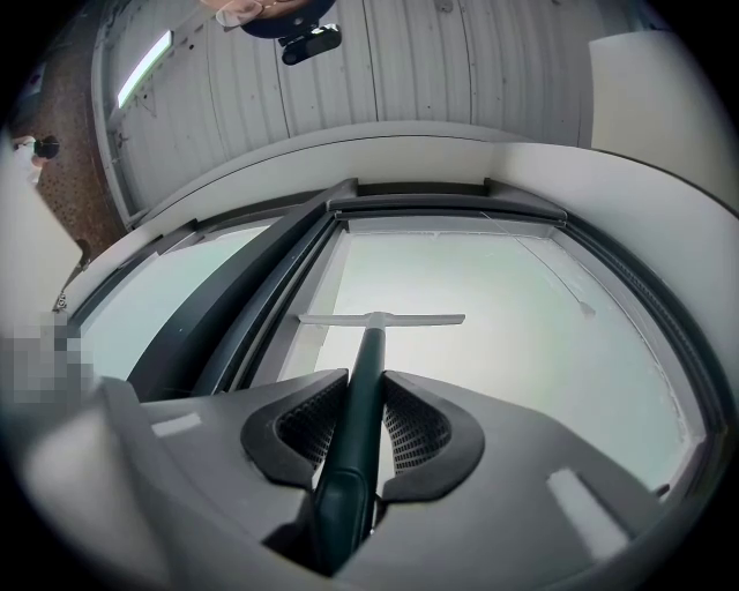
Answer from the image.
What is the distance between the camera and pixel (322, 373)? ~4 inches
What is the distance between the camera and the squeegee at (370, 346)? ~5 inches
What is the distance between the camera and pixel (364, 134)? ~36 inches
